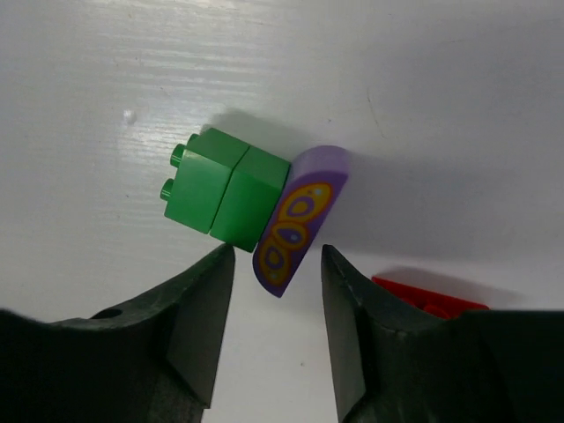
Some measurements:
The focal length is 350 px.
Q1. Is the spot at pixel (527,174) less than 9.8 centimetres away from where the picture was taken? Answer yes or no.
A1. No

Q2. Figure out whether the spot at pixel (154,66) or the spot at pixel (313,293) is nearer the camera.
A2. spot at pixel (154,66)

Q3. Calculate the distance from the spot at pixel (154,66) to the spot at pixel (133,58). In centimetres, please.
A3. 0.9

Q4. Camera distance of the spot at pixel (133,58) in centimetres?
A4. 14.2

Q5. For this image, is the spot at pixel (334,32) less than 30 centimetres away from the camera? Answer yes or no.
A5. Yes

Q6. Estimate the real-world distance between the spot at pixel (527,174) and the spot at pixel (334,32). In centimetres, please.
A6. 10.1

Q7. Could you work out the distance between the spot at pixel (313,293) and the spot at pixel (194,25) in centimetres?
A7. 13.8

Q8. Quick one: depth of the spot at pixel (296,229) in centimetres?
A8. 13.4

